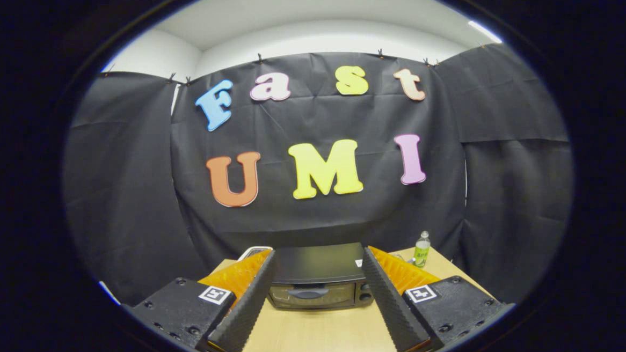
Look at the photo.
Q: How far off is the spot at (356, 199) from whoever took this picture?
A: 31.7 in
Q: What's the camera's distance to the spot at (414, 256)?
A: 20.0 in
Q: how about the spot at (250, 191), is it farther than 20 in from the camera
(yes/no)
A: yes
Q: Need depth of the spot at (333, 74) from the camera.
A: 35.0 in
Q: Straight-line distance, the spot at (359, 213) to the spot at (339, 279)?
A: 18.3 in
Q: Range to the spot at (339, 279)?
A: 14.0 in
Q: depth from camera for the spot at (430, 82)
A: 32.5 in
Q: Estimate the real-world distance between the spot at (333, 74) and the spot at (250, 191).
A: 35.2 in
